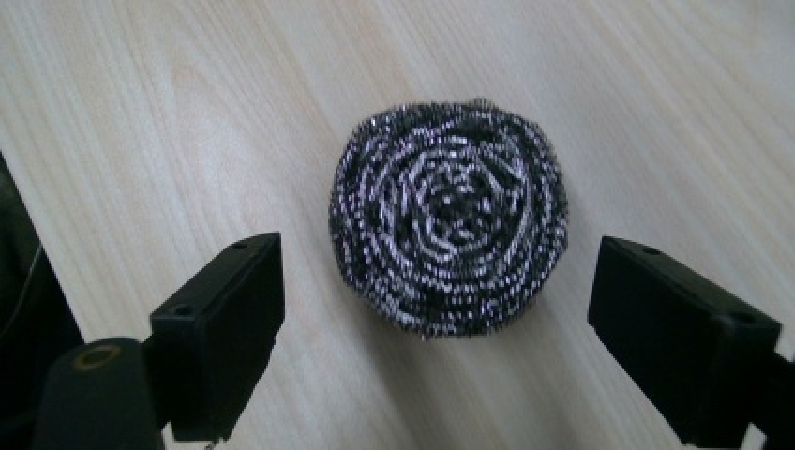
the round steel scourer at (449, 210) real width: 5.9 centimetres
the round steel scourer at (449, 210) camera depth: 9.8 centimetres
